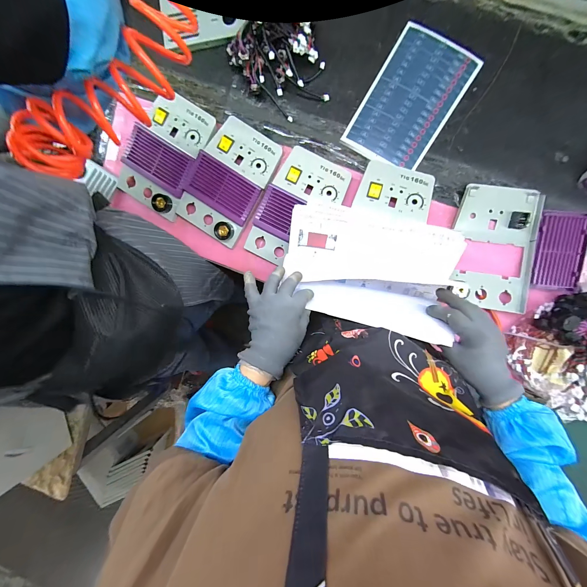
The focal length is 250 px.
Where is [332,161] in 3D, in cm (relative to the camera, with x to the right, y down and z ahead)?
(8.2, -28.0, 52.8)

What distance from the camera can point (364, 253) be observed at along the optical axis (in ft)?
1.579

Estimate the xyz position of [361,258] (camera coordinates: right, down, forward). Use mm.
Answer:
(133, -69, 487)

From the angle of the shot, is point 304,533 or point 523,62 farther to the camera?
point 523,62

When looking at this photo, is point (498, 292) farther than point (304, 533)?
Yes

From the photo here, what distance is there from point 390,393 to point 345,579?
146 millimetres

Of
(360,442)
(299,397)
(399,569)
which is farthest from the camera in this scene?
(299,397)

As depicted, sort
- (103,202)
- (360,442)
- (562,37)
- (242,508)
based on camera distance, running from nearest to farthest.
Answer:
1. (242,508)
2. (360,442)
3. (103,202)
4. (562,37)

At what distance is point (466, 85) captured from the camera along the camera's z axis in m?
0.486

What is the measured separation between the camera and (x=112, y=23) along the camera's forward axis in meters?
0.259

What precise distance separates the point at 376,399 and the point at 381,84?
1.951 feet

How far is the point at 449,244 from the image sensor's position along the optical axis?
440mm

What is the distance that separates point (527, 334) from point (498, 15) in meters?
0.605

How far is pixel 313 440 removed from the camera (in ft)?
0.653

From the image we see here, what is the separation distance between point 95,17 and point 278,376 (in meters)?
0.429

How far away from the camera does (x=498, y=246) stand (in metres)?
0.501

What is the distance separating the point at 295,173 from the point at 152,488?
523 millimetres

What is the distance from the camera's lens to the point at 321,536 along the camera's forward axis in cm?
14.7

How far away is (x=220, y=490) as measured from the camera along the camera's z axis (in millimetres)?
186

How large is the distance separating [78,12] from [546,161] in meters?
0.737

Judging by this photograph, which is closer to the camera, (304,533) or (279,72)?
(304,533)

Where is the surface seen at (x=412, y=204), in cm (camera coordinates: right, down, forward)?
(23.4, -17.5, 48.9)

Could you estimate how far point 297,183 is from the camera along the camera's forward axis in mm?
511
